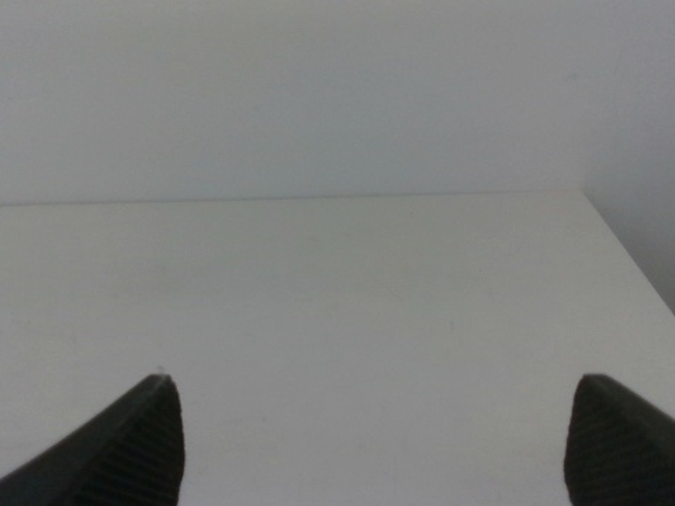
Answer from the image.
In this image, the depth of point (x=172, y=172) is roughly 65.5 cm.
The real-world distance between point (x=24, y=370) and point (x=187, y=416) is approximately 12.2 cm.
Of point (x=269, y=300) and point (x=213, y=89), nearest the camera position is point (x=269, y=300).
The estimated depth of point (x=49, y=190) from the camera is 67.1 cm.
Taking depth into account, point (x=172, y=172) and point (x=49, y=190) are 13.3 cm apart.
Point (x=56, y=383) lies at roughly 40.1 cm from the camera.
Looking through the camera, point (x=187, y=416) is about 37.6 cm away.
